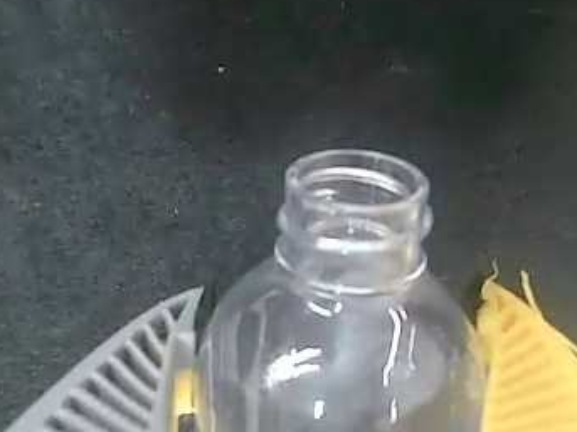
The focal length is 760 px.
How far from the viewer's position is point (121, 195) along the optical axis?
15.0 cm

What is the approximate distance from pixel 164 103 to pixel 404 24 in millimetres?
47

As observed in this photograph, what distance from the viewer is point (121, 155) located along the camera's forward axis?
145mm

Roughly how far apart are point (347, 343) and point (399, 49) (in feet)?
0.202

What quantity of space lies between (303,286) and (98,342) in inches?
2.72

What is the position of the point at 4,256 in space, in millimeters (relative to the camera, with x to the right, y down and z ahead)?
(-55, 8, 152)

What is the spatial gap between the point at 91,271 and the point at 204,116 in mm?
40

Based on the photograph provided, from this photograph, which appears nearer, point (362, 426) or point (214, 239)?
point (362, 426)

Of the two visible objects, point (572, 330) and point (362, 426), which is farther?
point (572, 330)

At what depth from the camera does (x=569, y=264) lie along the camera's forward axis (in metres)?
0.177

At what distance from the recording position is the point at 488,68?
149mm

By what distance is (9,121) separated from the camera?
139 millimetres

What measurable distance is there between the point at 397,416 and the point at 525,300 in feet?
0.269

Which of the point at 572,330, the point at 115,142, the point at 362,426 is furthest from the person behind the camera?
the point at 572,330

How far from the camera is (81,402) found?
0.102 metres

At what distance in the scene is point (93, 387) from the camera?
4.13 inches

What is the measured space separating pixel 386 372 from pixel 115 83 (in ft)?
0.232

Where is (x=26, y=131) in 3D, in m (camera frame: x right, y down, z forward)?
(-0.047, -0.015, 0.140)

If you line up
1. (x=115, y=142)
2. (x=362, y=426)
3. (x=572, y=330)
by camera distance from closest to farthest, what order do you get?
1. (x=362, y=426)
2. (x=115, y=142)
3. (x=572, y=330)

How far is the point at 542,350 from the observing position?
11.6 centimetres

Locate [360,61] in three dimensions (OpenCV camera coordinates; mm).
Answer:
(14, -29, 144)

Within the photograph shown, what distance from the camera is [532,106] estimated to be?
15.5cm

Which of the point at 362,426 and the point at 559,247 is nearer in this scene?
the point at 362,426
